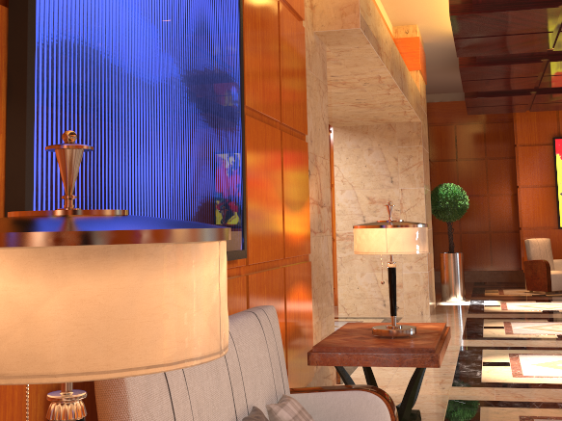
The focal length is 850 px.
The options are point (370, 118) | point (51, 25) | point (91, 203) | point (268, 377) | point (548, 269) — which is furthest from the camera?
point (548, 269)

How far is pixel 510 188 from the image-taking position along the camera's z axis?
734 inches

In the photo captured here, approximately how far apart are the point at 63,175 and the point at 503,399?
5.68 metres

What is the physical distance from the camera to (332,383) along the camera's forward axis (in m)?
6.65

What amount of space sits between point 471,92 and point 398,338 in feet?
30.7

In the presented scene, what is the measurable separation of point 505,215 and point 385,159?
7169 millimetres

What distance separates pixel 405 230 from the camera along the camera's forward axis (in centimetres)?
504

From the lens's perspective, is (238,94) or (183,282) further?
(238,94)

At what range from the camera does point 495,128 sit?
1872 centimetres

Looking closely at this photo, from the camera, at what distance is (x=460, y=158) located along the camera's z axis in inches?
744

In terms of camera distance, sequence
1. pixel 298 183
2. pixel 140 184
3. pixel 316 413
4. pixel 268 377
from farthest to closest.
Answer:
pixel 298 183 > pixel 316 413 > pixel 268 377 > pixel 140 184

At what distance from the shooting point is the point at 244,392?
10.1ft

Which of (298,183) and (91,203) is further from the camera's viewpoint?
(298,183)

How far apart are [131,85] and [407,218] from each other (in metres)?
9.82

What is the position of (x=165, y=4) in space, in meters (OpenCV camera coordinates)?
(-0.42, -0.75, 3.07)

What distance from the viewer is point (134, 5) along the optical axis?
2.79 metres

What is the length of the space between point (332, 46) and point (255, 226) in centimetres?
292

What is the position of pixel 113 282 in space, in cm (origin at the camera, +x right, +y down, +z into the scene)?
(-20, 8, 102)

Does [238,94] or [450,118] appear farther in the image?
[450,118]

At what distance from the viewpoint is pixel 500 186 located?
61.3 feet

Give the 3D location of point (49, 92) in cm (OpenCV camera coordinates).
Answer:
(-61, -31, 224)

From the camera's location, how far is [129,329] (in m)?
1.03

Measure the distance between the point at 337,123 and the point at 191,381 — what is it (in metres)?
9.83
